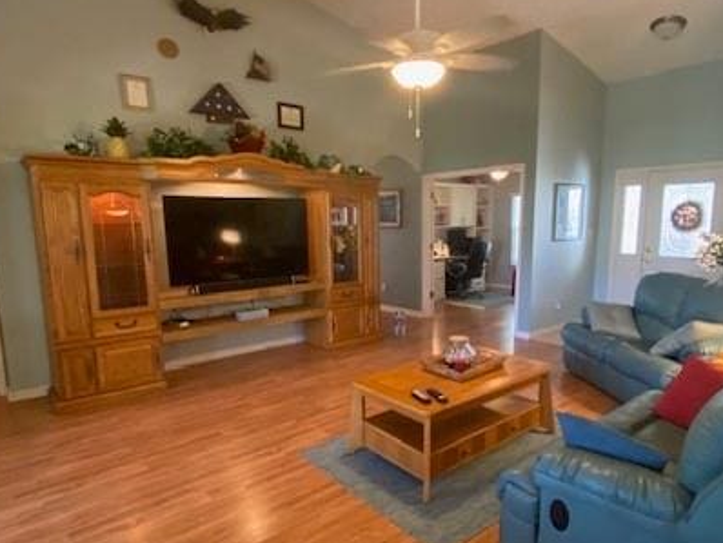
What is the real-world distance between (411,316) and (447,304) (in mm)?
1156

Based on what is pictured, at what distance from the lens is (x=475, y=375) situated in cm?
297

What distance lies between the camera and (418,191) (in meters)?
6.98

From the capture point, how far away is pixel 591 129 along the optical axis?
6223 millimetres

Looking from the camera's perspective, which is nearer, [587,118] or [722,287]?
[722,287]

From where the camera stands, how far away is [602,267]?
660 centimetres

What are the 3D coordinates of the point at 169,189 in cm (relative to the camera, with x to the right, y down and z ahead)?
(-176, -74, 469)

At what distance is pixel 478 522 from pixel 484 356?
113cm

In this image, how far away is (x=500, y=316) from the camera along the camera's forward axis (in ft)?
23.1

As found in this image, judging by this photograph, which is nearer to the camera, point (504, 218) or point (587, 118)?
point (587, 118)

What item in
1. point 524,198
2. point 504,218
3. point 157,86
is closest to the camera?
point 157,86

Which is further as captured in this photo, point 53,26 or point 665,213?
point 665,213

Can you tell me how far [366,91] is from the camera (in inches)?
241

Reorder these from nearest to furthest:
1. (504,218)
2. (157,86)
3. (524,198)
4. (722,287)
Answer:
(722,287), (157,86), (524,198), (504,218)

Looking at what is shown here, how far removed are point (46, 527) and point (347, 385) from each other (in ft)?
7.78

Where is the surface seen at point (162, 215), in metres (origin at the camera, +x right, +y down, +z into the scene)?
(-1.79, -0.50, 4.60)

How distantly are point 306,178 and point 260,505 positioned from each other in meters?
3.36

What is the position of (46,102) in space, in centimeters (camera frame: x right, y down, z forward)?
(-251, -134, 414)

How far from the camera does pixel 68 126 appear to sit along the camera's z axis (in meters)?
4.24

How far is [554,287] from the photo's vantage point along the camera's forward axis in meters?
6.02

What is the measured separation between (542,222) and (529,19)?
2147 millimetres

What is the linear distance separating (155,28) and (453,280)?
574 centimetres

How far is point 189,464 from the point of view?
301 centimetres
